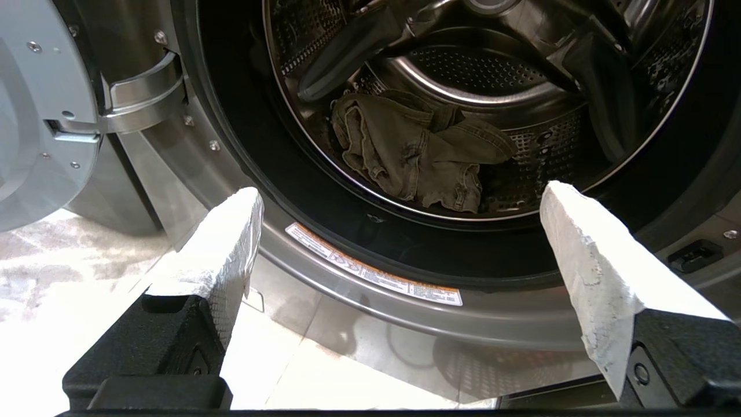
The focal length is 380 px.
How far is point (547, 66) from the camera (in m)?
0.682
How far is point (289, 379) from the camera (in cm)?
71.3
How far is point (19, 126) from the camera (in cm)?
27.5
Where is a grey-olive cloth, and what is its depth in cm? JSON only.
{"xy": [418, 148], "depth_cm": 61.2}
